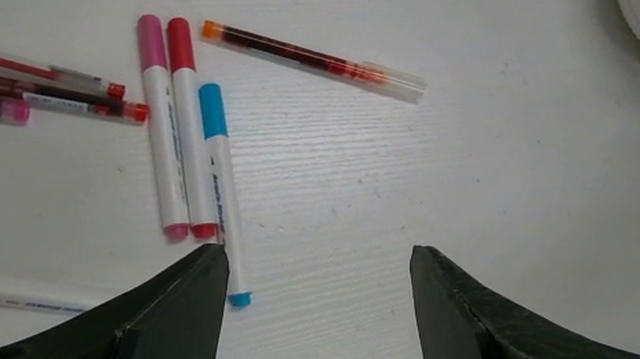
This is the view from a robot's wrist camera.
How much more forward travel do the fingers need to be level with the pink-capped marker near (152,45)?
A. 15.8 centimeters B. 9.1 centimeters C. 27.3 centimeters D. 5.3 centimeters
A
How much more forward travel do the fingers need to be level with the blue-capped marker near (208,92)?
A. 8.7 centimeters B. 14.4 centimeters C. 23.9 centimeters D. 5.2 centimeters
B
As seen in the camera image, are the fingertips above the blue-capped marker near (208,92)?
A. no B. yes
A
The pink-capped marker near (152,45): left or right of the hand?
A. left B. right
A
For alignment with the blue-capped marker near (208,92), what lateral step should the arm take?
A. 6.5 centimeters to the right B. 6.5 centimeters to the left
B
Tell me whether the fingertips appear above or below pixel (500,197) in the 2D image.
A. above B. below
B
